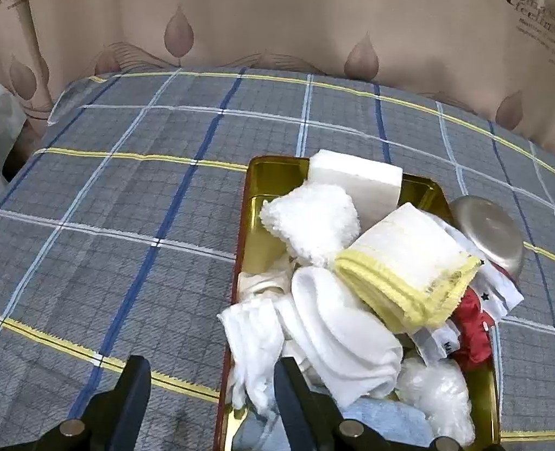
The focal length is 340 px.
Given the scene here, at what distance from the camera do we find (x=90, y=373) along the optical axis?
7.32 inches

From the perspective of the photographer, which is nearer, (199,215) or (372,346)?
(372,346)

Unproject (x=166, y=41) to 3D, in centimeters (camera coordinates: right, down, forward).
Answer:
(-16.4, -31.4, 47.4)

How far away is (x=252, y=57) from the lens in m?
0.484

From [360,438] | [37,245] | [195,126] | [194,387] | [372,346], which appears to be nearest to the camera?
[360,438]

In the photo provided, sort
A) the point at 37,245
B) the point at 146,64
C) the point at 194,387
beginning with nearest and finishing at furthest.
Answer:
the point at 194,387 < the point at 37,245 < the point at 146,64

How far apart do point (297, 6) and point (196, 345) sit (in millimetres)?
453

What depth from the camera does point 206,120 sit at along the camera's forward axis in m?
0.390

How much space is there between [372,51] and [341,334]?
437 millimetres

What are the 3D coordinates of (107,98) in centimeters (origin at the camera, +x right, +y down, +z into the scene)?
(-24.4, -20.3, 43.2)

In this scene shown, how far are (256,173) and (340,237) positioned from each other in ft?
0.338

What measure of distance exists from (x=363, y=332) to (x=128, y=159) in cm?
29.8

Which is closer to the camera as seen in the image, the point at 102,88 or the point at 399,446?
the point at 399,446

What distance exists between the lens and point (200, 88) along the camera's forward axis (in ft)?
1.464

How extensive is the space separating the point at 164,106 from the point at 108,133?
84 millimetres

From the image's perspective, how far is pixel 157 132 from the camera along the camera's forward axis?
37.3 cm

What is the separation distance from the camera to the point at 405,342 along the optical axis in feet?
0.662

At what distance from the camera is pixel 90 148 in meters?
0.349

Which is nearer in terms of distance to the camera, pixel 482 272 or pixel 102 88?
pixel 482 272

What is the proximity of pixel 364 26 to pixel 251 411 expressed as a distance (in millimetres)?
490

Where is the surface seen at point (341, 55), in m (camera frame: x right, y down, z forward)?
(0.106, -0.258, 0.454)

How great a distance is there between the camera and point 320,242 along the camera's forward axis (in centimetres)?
20.0

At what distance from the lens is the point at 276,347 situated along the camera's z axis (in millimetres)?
173
